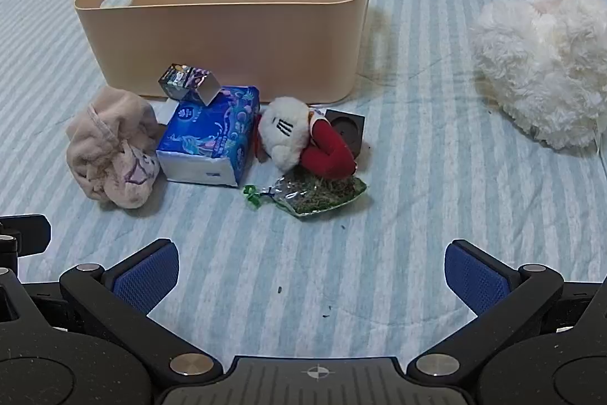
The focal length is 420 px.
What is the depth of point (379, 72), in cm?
44.5
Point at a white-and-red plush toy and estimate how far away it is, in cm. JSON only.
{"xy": [303, 138], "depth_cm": 31.2}
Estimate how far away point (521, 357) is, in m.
0.055
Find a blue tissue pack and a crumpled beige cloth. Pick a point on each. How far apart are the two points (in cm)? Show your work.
Blue tissue pack: pixel (211, 138), depth ≈ 32.9 cm
Crumpled beige cloth: pixel (114, 148), depth ≈ 30.0 cm
Gap across the image ≈ 7.4 cm
Depth gap = 32.9 - 30.0 = 2.9 cm
Straight-line distance = sqrt(gap across the image^2 + depth gap^2) = sqrt(7.4^2 + 2.9^2) = 7.9 cm
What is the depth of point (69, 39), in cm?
50.5
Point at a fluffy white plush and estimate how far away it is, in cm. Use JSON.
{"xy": [557, 65], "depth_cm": 32.7}
